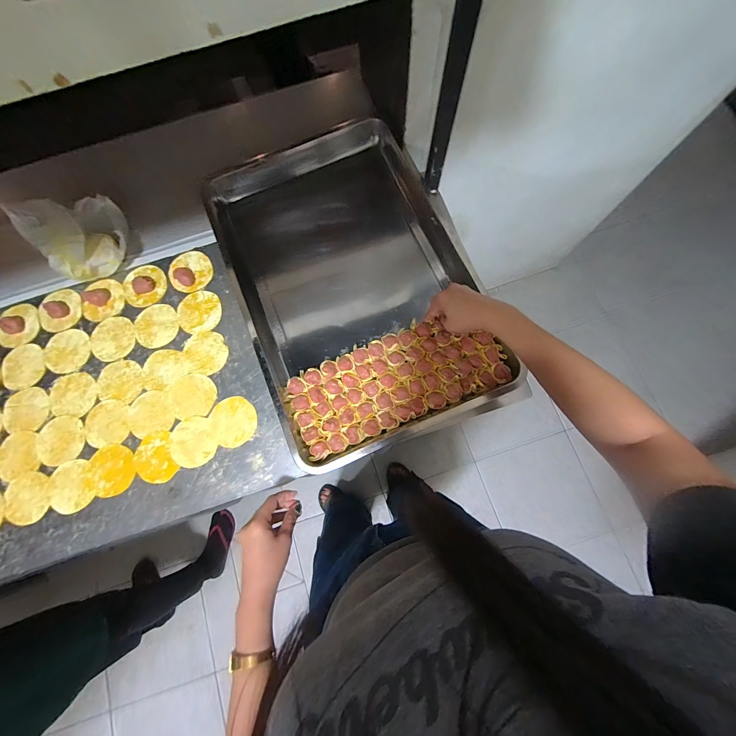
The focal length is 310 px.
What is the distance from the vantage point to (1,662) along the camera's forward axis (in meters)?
0.627

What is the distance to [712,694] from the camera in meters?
0.133

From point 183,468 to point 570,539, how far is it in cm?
129.7

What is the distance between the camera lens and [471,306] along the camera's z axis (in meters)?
0.431

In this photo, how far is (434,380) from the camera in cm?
50.6

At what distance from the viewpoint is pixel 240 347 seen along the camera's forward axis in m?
0.568

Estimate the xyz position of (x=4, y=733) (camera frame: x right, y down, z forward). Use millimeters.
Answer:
(-695, 698, 593)

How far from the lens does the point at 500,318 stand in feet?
1.347

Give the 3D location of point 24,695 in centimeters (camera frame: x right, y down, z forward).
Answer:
(-70.2, 66.8, 63.4)

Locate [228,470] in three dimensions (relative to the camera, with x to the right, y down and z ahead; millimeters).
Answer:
(-234, 171, 519)

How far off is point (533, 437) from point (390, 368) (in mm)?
1017

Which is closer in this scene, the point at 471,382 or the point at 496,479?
the point at 471,382

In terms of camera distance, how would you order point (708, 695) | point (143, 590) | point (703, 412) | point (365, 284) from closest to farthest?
1. point (708, 695)
2. point (365, 284)
3. point (143, 590)
4. point (703, 412)

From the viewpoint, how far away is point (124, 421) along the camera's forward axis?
542 mm

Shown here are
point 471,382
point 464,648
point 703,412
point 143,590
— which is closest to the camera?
point 464,648

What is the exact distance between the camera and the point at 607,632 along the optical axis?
6.33 inches

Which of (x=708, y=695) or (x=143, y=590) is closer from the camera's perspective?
(x=708, y=695)

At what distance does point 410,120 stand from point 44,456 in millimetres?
867

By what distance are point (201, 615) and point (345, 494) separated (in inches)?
28.33

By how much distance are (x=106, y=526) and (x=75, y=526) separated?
0.048m

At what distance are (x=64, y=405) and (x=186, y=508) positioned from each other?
0.979 feet

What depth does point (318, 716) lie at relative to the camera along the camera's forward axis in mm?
169
